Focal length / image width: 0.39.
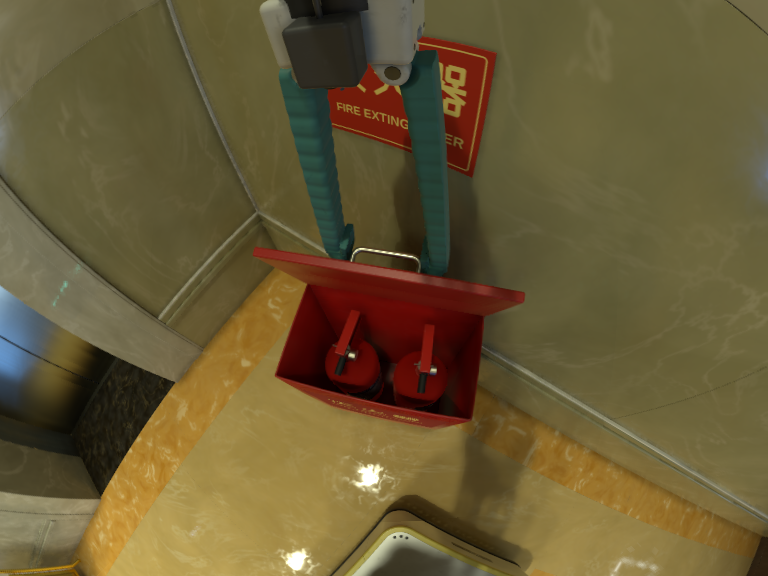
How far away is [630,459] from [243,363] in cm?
148.5

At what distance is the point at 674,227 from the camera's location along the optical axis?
215 mm

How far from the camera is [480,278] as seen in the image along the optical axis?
53.8 centimetres

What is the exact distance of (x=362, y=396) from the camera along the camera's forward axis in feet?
2.507

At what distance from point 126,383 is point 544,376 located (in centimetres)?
167.3

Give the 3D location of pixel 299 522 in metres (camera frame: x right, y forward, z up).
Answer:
(-0.284, 0.753, -0.787)

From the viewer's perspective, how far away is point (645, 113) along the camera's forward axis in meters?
0.164

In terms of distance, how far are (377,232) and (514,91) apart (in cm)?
43.2

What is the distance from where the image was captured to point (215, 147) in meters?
0.712

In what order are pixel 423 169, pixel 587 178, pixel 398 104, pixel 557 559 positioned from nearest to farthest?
pixel 423 169
pixel 587 178
pixel 398 104
pixel 557 559

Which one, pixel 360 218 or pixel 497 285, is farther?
pixel 360 218

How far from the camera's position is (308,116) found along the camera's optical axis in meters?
0.177

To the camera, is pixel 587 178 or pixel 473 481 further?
pixel 473 481

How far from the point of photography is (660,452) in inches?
20.20

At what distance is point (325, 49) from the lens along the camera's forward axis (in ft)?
0.321

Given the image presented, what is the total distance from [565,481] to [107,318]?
159.3 cm

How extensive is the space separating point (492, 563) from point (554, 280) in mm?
751

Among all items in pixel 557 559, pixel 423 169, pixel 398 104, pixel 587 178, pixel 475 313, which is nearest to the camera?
pixel 423 169

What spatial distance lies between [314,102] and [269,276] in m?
1.149

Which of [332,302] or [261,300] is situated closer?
[332,302]

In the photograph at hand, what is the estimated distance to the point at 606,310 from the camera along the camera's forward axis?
1.240ft

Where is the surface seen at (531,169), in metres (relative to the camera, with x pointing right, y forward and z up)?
(0.175, 0.305, 0.141)

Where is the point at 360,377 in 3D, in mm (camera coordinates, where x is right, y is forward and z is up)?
(-52, 640, -199)
